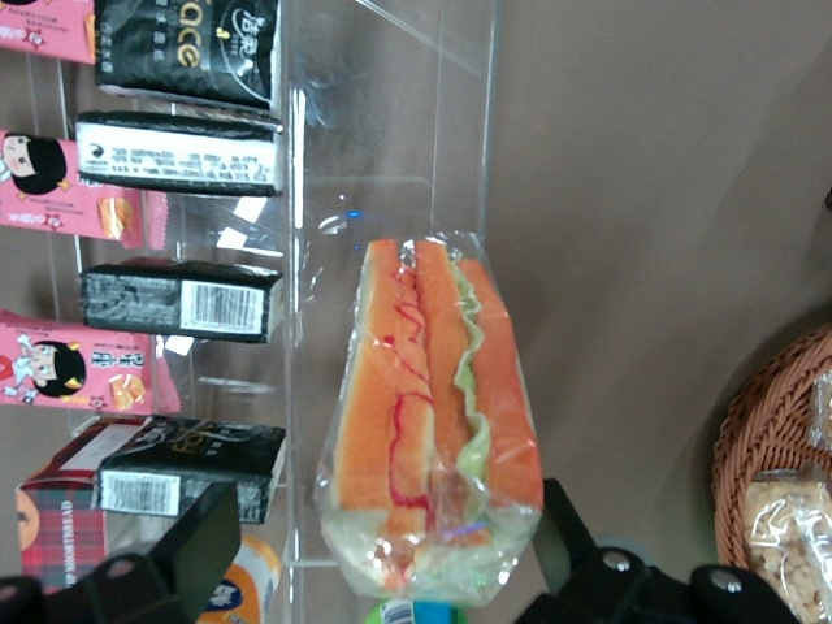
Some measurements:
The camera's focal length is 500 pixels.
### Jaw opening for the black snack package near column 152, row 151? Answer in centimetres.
approx. 2.8cm

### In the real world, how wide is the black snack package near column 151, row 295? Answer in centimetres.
approx. 3.0cm

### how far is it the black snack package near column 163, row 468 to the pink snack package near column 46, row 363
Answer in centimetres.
approx. 12.0cm

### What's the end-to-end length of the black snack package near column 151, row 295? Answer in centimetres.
approx. 7.7cm

